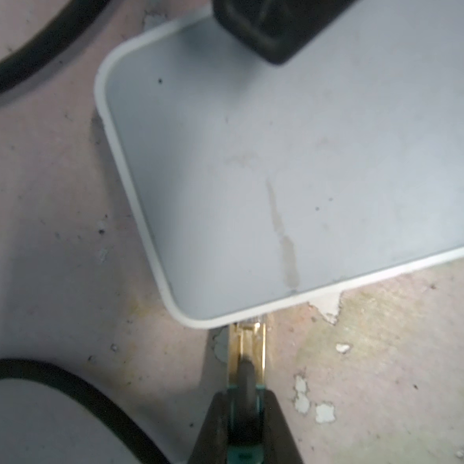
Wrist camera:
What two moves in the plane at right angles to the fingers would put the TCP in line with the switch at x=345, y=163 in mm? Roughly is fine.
right 29 millimetres, then up 75 millimetres

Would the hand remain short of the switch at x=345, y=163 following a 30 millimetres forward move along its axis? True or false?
false

